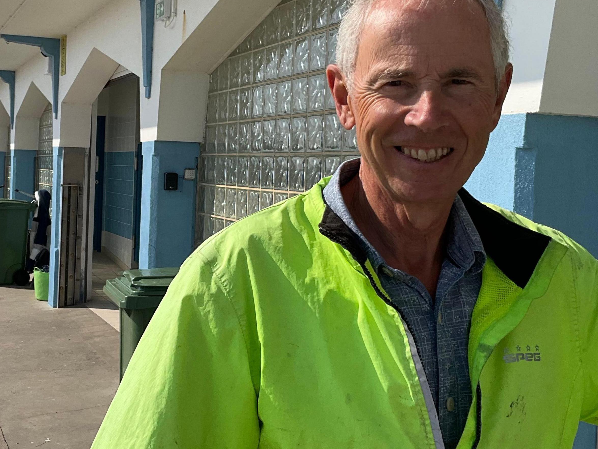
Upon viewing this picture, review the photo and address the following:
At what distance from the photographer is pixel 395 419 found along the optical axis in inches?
53.3

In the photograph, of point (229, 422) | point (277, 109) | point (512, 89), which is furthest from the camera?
point (277, 109)

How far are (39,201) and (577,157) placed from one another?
8.85m

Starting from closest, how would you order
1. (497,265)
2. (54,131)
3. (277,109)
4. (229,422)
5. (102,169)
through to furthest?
(229,422), (497,265), (277,109), (54,131), (102,169)

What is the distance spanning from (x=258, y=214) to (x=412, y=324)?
350 mm

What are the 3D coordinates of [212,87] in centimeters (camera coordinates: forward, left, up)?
(692, 72, 114)

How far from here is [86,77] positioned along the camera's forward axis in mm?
9087

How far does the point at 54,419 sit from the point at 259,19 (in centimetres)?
318

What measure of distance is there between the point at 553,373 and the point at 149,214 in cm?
563

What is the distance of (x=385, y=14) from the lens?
1.49 m

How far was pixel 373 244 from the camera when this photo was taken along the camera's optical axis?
62.9 inches

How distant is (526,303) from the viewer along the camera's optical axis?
1.52m

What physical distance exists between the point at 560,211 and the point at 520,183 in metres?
0.21

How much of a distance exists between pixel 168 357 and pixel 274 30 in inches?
190

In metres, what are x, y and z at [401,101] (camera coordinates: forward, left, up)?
(1.52, -0.19, 0.23)

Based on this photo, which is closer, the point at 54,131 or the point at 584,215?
the point at 584,215

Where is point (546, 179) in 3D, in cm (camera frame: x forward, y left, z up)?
(300, -91, 17)

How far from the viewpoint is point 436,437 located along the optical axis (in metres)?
1.37

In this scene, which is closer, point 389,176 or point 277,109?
point 389,176

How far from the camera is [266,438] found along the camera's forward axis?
1353mm

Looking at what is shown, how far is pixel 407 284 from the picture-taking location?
1.55 metres

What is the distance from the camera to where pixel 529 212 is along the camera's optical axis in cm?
298

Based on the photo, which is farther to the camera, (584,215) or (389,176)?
(584,215)
